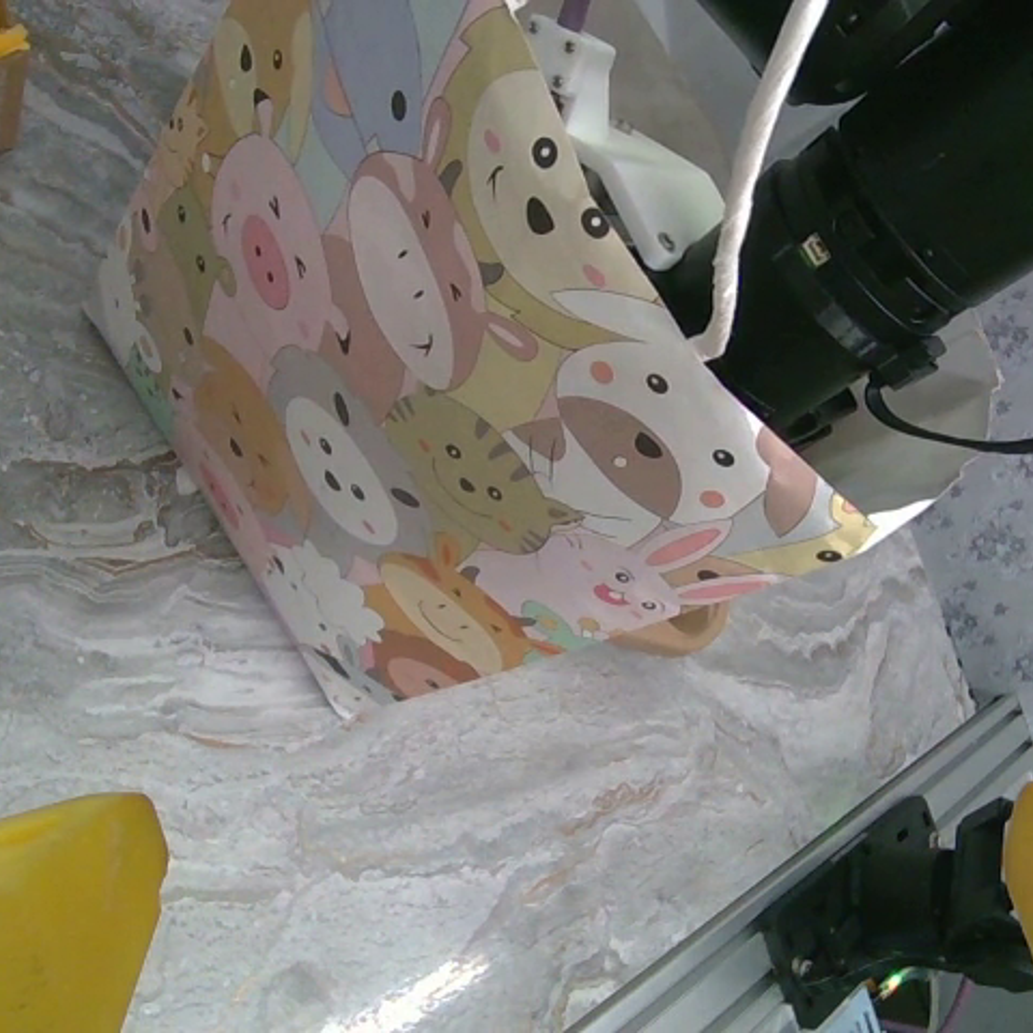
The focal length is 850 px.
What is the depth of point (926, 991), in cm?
57.0
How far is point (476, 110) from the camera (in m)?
0.168
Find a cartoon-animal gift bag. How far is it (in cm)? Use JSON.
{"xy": [450, 425], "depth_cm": 21.7}
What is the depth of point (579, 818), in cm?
43.6
